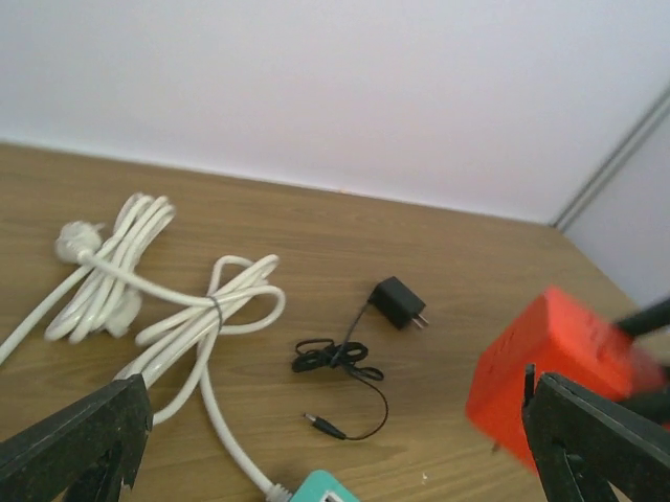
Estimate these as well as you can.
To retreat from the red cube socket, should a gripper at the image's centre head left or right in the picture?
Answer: left
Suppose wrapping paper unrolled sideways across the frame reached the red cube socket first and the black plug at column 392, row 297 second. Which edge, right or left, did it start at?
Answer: right
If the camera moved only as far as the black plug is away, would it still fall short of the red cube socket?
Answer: no
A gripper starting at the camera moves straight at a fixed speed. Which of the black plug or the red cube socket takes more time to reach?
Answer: the black plug
